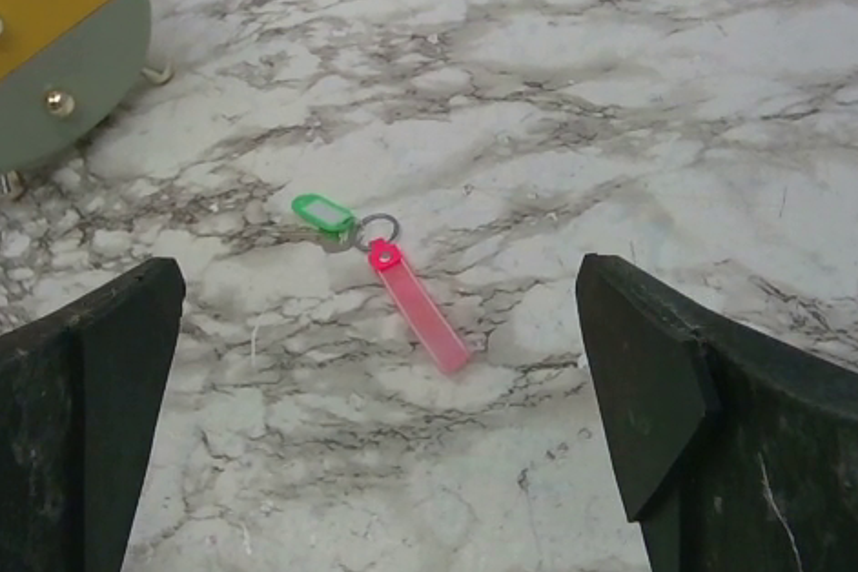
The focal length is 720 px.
Measured against the claw, the pink-red tag lies right.
The along-axis distance from the fingertips to the pink-red tag works out to 3.8 inches.
